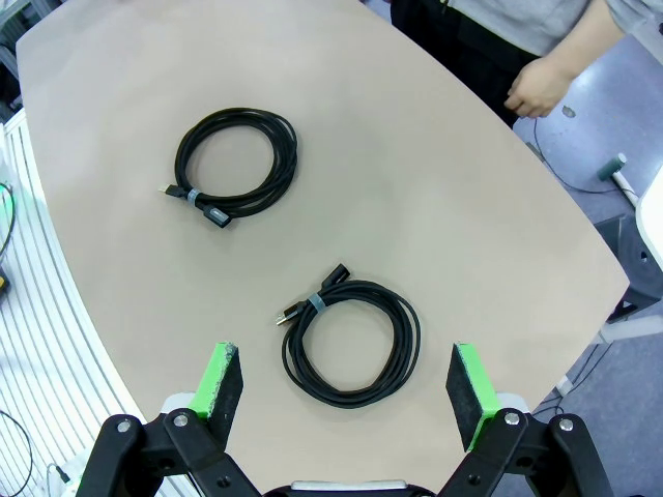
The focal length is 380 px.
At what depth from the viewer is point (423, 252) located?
42.1 centimetres

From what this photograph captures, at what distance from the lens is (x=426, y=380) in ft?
1.26

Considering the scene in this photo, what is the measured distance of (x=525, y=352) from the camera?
1.280ft

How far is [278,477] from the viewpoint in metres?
0.35

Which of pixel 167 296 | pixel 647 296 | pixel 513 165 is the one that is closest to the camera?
pixel 167 296

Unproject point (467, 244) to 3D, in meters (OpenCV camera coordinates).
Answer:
(0.158, -0.014, 0.424)

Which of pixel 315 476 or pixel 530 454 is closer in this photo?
pixel 530 454

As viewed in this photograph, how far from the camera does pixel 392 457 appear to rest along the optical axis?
1.183 ft

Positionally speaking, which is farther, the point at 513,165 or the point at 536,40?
the point at 536,40

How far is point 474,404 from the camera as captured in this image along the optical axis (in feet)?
0.34

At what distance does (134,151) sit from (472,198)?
0.46m

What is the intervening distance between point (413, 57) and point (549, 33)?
9.66 inches

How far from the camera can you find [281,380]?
1.255ft

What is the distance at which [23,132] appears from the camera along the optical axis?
2.160 feet

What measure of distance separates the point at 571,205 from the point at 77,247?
67.1 cm

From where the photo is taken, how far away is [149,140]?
1.519ft

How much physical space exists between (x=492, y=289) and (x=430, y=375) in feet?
0.41

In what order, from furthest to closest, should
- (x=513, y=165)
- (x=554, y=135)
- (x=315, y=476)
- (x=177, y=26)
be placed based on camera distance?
(x=554, y=135)
(x=177, y=26)
(x=513, y=165)
(x=315, y=476)

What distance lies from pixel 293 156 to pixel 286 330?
0.20m

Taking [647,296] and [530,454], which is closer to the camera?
[530,454]

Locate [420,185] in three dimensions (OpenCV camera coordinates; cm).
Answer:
(10.6, -8.6, 44.4)

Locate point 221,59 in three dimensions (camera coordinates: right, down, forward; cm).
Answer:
(-17.1, -30.1, 50.2)

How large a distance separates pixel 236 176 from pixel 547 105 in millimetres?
484
